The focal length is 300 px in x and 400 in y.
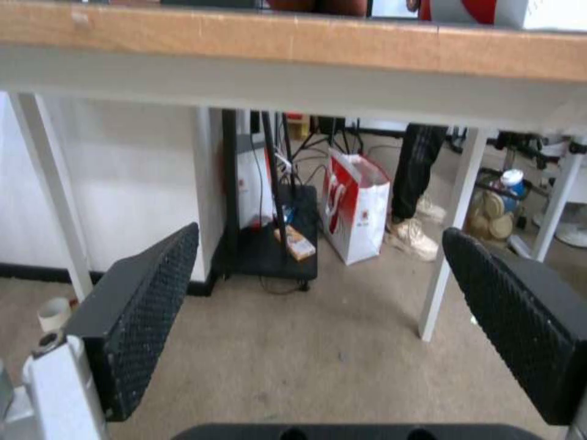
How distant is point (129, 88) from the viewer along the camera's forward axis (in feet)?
1.007

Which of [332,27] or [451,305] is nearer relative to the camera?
[332,27]

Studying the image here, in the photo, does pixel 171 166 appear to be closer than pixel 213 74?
No

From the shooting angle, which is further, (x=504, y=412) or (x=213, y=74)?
(x=504, y=412)

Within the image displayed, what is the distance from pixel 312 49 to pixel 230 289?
3.518 feet

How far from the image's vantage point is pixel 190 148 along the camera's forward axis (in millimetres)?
942

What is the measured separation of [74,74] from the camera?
29.3 centimetres

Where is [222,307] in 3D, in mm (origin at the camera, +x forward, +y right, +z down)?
(1144, -273, 237)

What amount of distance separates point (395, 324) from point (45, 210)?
1.333 meters

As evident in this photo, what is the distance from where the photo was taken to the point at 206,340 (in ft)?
3.384

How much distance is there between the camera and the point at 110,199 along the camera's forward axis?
1033 millimetres

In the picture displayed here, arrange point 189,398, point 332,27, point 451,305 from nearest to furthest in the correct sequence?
point 332,27 < point 189,398 < point 451,305

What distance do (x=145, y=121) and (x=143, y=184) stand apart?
0.169 meters

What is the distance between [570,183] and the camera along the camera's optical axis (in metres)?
1.317

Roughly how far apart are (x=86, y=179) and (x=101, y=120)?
184 mm

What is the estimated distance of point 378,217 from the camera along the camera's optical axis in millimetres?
1350

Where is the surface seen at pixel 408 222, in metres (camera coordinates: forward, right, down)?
(1.460, 0.561, -0.011)

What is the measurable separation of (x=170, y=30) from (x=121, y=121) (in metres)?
0.843

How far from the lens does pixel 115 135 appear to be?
3.090 feet

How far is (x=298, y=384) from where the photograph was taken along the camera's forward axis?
93.1 centimetres

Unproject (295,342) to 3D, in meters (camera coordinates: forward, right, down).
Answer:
(1.046, 0.003, 0.308)

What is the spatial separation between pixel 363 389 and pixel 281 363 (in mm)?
266

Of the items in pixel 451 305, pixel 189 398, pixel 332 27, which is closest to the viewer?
pixel 332 27
